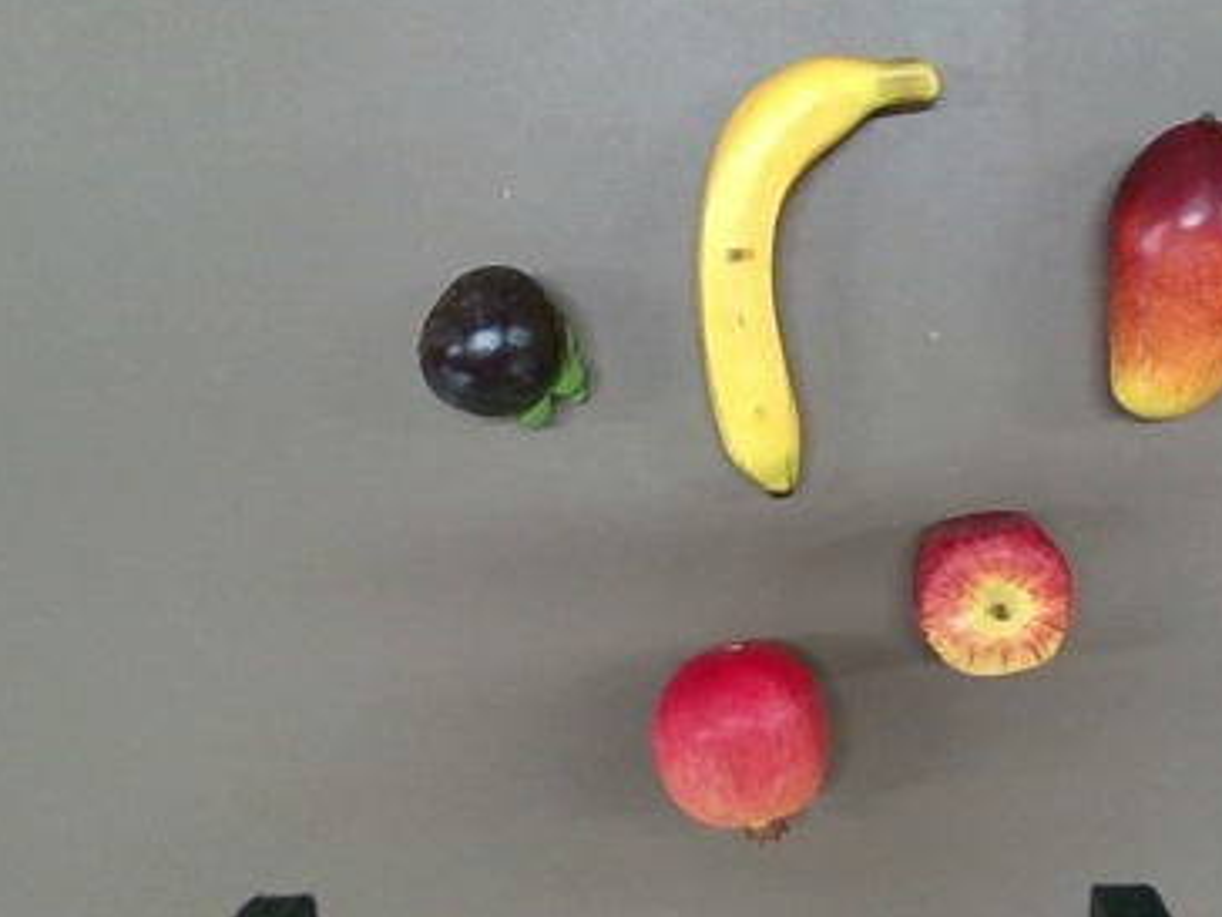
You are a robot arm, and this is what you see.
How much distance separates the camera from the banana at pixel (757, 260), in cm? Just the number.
53.0
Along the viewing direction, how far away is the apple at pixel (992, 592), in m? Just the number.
0.522
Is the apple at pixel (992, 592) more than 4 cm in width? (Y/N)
Y
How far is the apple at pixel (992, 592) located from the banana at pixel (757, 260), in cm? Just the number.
16.4
